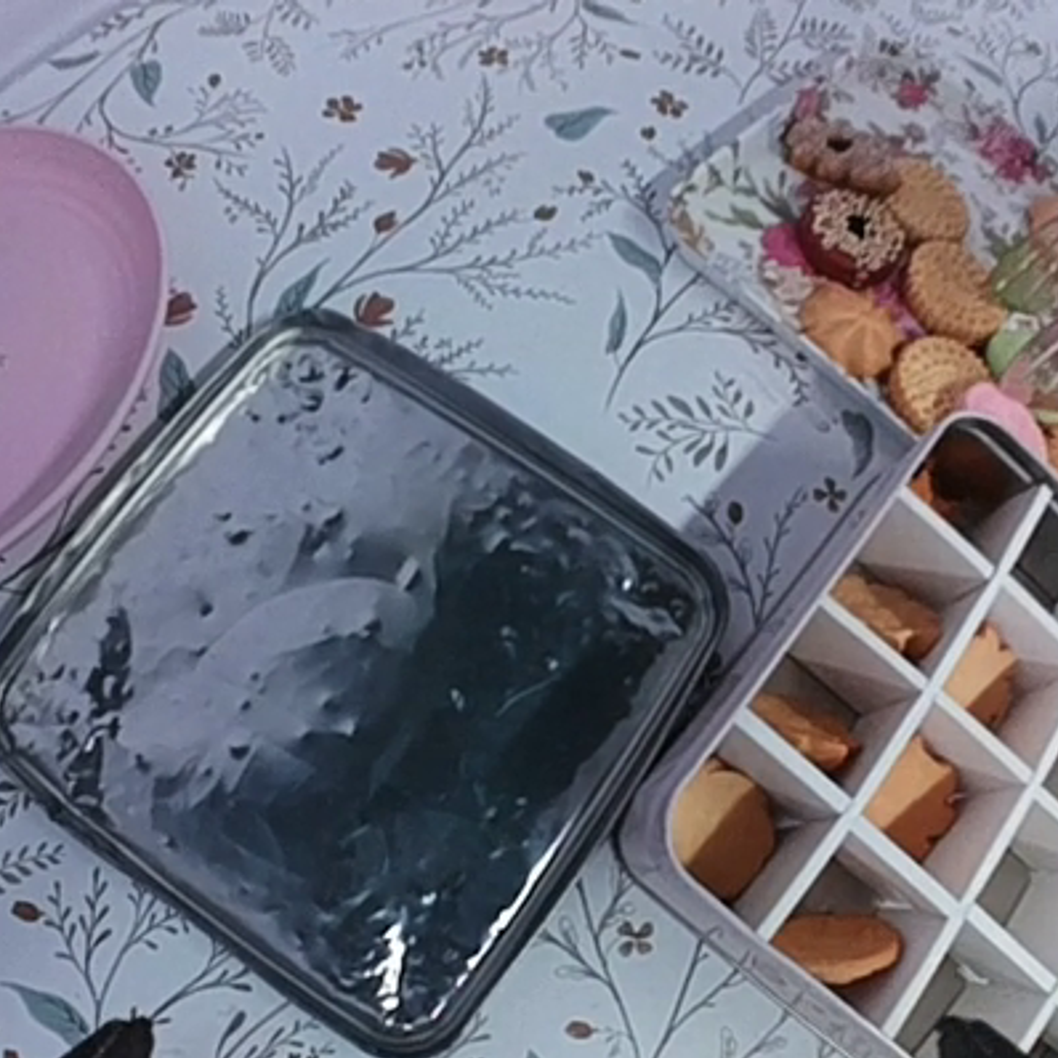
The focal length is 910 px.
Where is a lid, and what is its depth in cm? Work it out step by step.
Pixel: (346, 671)
Endpoints: (180, 899), (525, 426)
Size in pixels = √((525 − 180)² + (899 − 426)²) = 585 px
Real size ≈ 18.6 cm
Distance from the camera = focal length × real size ÷ size in pixels = 910 × 18.6 ÷ 585 = 28.9 cm
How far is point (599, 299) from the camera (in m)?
0.320
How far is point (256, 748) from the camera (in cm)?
26.2
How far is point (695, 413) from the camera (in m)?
0.313
